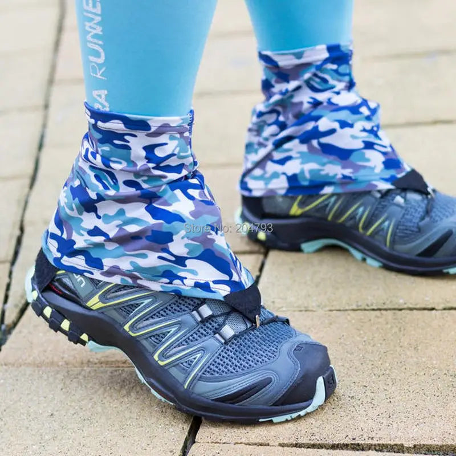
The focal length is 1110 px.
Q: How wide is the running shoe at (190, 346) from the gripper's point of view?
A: 8.7 centimetres
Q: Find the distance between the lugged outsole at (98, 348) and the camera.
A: 92.2 centimetres
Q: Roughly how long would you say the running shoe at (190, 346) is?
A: 25.8 centimetres
